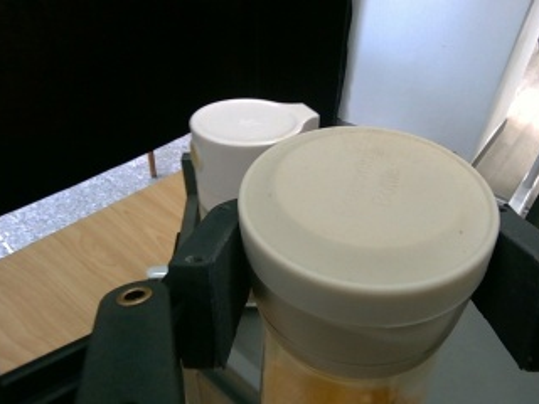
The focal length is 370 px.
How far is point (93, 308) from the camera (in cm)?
38.4
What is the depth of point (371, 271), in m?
0.06
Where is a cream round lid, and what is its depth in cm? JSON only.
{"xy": [241, 122], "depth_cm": 19.6}
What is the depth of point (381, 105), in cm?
180.7
